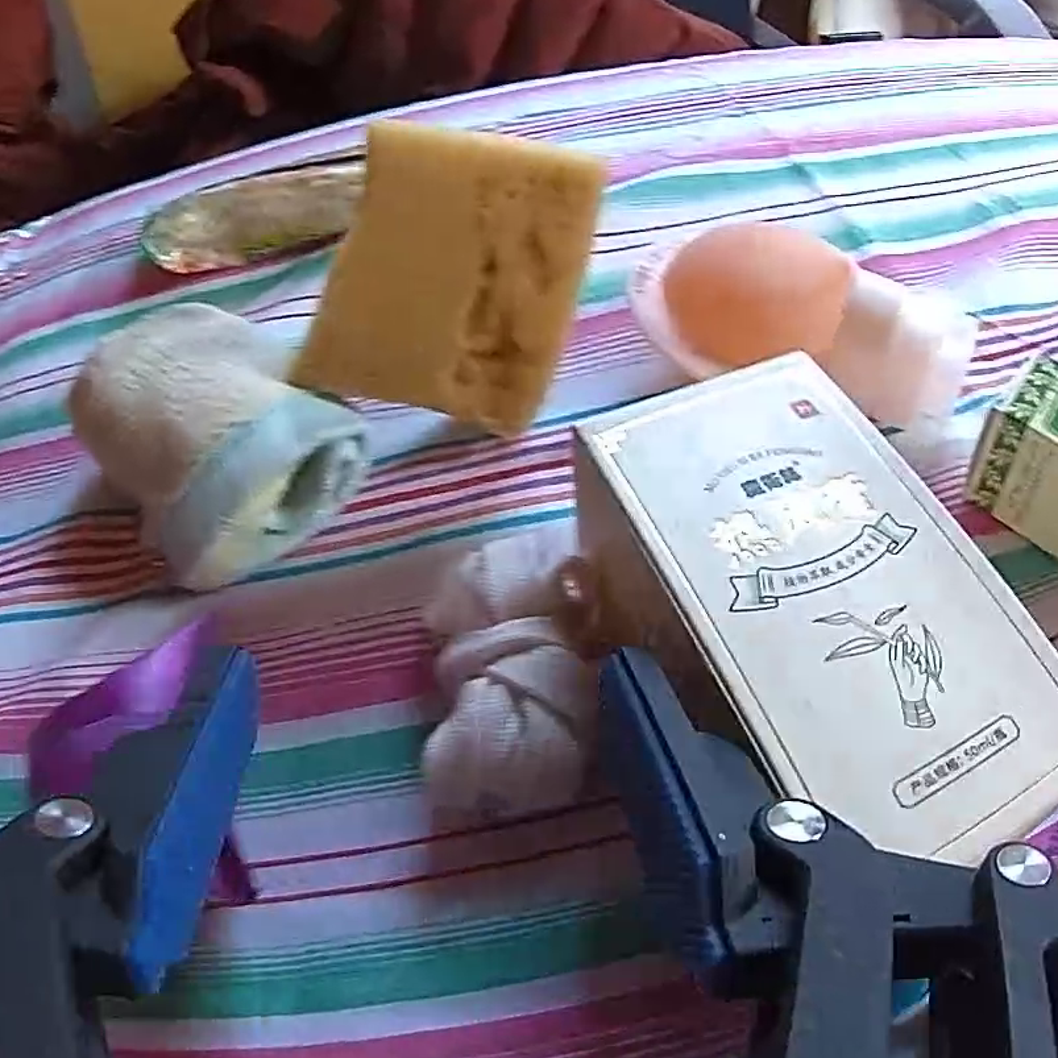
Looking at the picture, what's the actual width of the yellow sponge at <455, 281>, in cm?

Approximately 5.5cm.

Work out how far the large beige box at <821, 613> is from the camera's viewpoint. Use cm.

The depth is 10.8cm.

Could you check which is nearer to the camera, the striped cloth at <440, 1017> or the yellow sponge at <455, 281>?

The striped cloth is nearer.

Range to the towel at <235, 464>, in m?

Close to 0.172m.

